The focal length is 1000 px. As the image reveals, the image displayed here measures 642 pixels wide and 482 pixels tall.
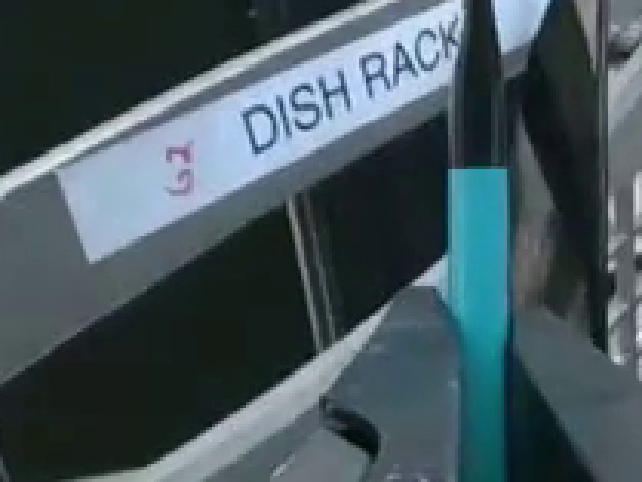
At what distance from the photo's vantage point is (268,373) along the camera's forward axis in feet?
4.861

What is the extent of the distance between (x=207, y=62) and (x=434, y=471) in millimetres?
1196

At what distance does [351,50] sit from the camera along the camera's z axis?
141 millimetres

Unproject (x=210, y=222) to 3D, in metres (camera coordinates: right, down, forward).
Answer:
(-0.014, -0.002, 0.130)

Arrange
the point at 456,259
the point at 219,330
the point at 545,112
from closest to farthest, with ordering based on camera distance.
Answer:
the point at 456,259 < the point at 545,112 < the point at 219,330

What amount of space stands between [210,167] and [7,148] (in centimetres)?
124.0

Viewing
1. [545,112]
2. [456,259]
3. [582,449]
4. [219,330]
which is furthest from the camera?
[219,330]

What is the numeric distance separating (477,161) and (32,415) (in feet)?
4.963

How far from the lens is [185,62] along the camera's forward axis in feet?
4.047

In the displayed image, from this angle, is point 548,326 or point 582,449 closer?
point 582,449

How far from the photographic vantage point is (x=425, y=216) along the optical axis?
4.666 ft

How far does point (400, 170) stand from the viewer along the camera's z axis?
1.374m

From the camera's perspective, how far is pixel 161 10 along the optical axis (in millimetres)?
1198

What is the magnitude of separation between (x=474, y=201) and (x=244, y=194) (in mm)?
44

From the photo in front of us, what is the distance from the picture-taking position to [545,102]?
140 mm

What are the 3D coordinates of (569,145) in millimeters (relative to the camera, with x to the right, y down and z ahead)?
(36, -14, 142)

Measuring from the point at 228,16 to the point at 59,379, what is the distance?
61.0 cm

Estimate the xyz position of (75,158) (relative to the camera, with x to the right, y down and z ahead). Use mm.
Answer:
(-28, -10, 117)

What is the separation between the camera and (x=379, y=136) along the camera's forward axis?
147mm

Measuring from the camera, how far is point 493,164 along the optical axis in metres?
0.098

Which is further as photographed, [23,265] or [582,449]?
[23,265]

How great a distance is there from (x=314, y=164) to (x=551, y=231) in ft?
0.114
